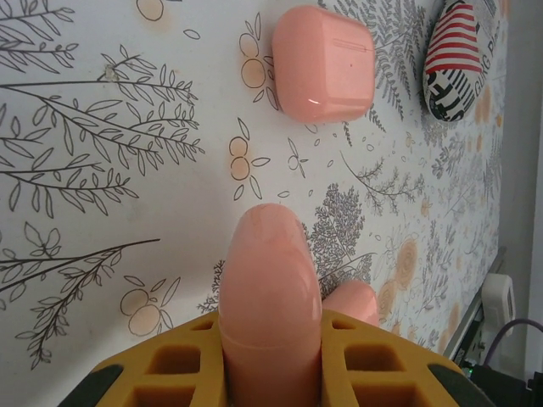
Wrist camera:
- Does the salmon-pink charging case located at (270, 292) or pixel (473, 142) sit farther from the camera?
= pixel (473, 142)
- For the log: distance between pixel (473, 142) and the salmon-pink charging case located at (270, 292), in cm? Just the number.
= 40.7
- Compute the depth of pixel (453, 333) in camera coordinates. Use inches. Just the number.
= 15.1
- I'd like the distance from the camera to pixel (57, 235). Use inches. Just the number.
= 3.3
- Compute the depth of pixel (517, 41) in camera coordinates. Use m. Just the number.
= 0.552
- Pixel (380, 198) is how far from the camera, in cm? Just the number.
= 21.6
